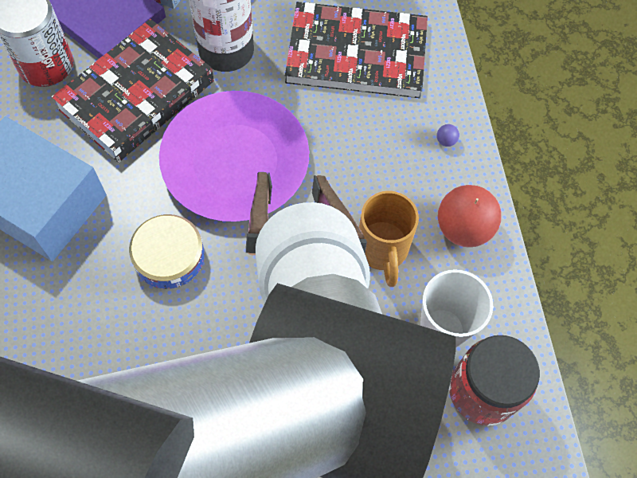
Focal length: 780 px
the plate at x=232, y=154 range from camera (mm) ... 1001
the box at x=43, y=190 depth (from camera) (mm) ... 896
depth to pixel x=403, y=65 (mm) ... 1047
the ball at x=447, y=135 distance to camera (mm) ... 994
pixel x=262, y=211 vs the book at x=134, y=89 nearer ... pixel x=262, y=211
range to pixel x=253, y=92 (mm) ... 1018
pixel x=635, y=129 z distance from camera (mm) ... 2038
